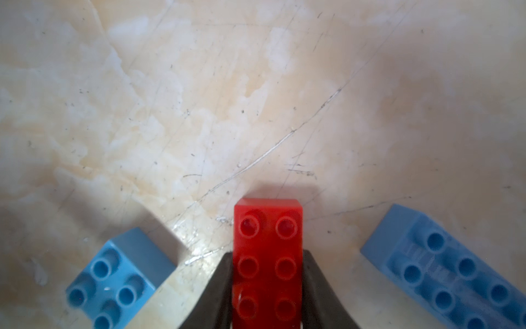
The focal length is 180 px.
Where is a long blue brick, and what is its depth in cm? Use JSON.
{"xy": [443, 271], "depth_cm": 8.0}
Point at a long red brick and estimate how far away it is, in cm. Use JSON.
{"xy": [267, 224], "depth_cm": 8.3}
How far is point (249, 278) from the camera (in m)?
0.08
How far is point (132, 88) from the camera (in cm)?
10.8
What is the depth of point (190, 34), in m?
0.11
